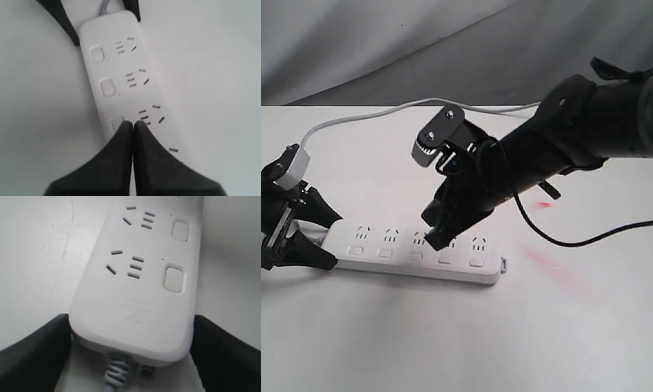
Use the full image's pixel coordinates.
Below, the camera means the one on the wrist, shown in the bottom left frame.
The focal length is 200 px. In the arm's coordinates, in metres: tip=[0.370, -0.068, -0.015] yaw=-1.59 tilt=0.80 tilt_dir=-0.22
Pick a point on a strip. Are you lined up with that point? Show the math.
Strip: at (138, 294)
Where the gripper would land if it went straight down: (132, 338)
Gap right in the picture ≈ -0.002 m
Gap up in the picture ≈ 0.018 m
Picture right, in the arm's axes = (cos(yaw), sin(yaw)) = (cos(-1.59), sin(-1.59)) = (-0.019, -1.000)
Picture up, in the arm's axes = (-sin(yaw), cos(yaw)) = (1.000, -0.019)
Move = gap right × picture right + gap up × picture up = -0.002 × (-0.019, -1.000) + 0.018 × (1.000, -0.019) = (0.018, 0.002) m
Target = tip + move = (0.370, -0.068) + (0.018, 0.002) = (0.388, -0.066) m
Distance to move = √(0.018² + 0.002²) = 0.018 m
Lined up (within 0.02 m)? 0.018 < 0.02, so yes
